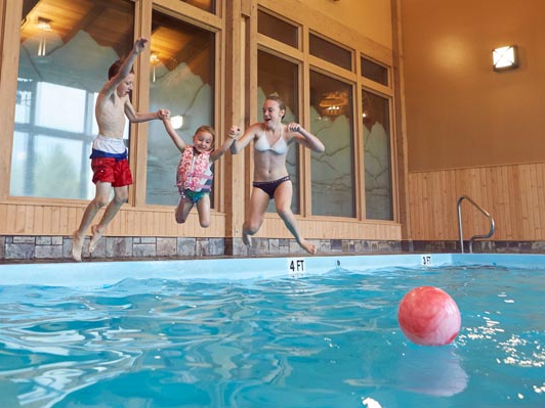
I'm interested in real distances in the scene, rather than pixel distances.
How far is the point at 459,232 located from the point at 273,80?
12.9 feet

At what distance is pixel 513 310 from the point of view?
7.60 ft

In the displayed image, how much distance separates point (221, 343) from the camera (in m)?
1.60

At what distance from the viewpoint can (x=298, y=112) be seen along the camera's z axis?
7.56 meters

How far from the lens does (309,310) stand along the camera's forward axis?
7.71ft

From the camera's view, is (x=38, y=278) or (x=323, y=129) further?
(x=323, y=129)

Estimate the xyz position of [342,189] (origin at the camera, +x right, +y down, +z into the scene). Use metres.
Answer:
(1.24, -0.25, 8.17)

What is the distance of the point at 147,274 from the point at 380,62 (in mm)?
6933

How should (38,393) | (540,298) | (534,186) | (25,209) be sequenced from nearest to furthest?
(38,393) < (540,298) < (25,209) < (534,186)

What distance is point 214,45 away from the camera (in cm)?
648

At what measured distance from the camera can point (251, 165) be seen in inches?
259

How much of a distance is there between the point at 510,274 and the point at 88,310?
12.9 feet

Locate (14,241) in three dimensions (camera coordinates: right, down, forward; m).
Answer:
(-2.59, 0.38, 4.62)

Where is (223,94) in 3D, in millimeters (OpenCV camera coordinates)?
(-682, -1534, 6460)

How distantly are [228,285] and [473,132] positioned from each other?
6.69 meters

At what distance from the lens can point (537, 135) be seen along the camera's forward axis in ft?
25.8

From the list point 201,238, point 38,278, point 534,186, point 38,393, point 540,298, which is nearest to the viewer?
point 38,393

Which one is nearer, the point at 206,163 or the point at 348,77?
the point at 206,163

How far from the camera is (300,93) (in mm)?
7561

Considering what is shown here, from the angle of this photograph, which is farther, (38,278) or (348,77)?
(348,77)

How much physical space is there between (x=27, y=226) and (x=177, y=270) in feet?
5.79

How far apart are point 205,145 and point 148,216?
202 cm

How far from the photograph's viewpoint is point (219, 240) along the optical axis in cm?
624
